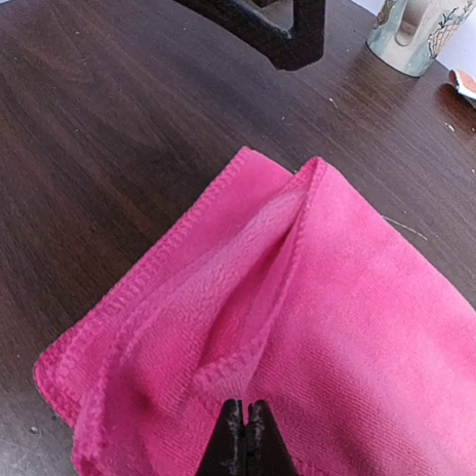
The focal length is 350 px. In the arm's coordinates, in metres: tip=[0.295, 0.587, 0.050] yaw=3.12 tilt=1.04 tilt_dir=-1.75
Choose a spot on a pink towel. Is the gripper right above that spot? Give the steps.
Pink towel: at (282, 295)
Where the gripper would land: (227, 419)
Offset right in the image ≈ 0.014 m
Offset up in the image ≈ 0.040 m
Image right, in the arm's axes = (cos(yaw), sin(yaw)) = (cos(3.12), sin(3.12)) = (-1.000, 0.022)
Image up, in the arm's axes = (-sin(yaw), cos(yaw)) = (-0.022, -1.000)
Move = offset right × image right + offset up × image up = 0.014 × (-1.000, 0.022) + 0.040 × (-0.022, -1.000) = (-0.015, -0.040) m
Target = tip + move = (0.295, 0.587) + (-0.015, -0.040) = (0.280, 0.547) m
Length of the move = √((-0.015)² + (-0.040)²) = 0.043 m
Lined up (within 0.02 m)? 0.043 ≥ 0.02, so no
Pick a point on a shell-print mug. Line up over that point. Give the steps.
Shell-print mug: at (419, 16)
Where the gripper would land: (227, 419)
Offset right in the image ≈ 0.146 m
Offset up in the image ≈ 0.273 m
Image right, in the arm's axes = (cos(yaw), sin(yaw)) = (cos(3.12), sin(3.12)) = (-1.000, 0.022)
Image up, in the arm's axes = (-sin(yaw), cos(yaw)) = (-0.022, -1.000)
Move = offset right × image right + offset up × image up = 0.146 × (-1.000, 0.022) + 0.273 × (-0.022, -1.000) = (-0.152, -0.270) m
Target = tip + move = (0.295, 0.587) + (-0.152, -0.270) = (0.143, 0.317) m
Length of the move = √((-0.152)² + (-0.270)²) = 0.310 m
Lined up before the move (within 0.02 m)? 0.310 ≥ 0.02, so no
